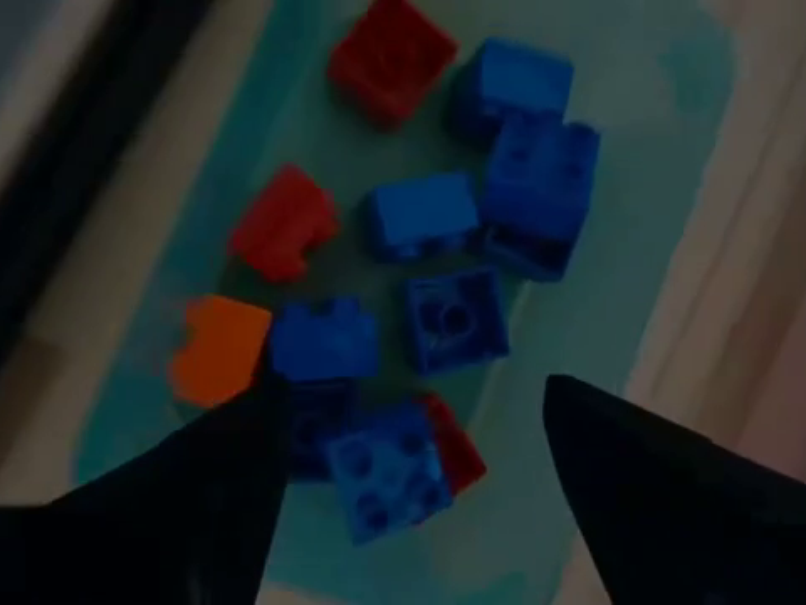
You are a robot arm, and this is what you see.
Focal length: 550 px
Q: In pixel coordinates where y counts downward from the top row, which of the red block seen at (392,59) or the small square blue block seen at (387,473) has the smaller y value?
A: the red block
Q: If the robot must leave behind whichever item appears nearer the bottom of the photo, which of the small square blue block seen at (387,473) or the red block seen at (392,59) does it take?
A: the red block
